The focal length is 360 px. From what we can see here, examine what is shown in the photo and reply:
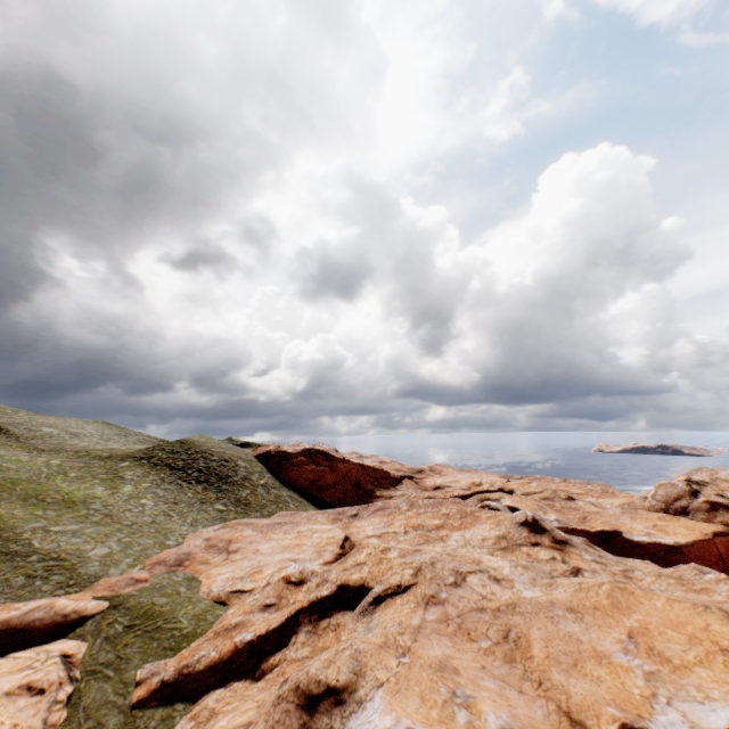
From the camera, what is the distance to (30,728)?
48.1ft

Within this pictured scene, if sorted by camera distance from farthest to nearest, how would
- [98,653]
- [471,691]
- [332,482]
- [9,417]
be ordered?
[9,417], [332,482], [98,653], [471,691]

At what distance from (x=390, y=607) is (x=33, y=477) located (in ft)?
130

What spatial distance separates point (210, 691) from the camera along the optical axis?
1803 centimetres

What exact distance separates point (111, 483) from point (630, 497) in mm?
83625

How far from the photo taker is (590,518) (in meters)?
48.4

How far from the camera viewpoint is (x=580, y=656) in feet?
59.1

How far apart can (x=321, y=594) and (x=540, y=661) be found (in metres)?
12.4

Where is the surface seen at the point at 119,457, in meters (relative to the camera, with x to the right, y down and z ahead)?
(-33.88, 12.81, 50.31)

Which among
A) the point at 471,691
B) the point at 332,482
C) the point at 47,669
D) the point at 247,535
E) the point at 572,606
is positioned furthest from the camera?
the point at 332,482

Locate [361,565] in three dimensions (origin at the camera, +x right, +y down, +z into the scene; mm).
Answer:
(-200, 14125, 25609)

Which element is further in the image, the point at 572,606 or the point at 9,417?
the point at 9,417

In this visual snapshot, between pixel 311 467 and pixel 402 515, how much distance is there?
20313 mm

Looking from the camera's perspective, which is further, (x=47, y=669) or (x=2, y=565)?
(x=2, y=565)

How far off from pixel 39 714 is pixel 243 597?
1120 centimetres

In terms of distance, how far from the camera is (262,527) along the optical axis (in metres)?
36.2

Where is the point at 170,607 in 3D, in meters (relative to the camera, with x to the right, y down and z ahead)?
(-12.25, 15.33, 22.98)

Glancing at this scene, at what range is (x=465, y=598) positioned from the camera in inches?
888

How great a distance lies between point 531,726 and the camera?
13914mm

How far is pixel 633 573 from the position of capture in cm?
3028

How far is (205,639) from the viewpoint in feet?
66.9

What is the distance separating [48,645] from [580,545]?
1587 inches

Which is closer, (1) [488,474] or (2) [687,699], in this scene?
(2) [687,699]
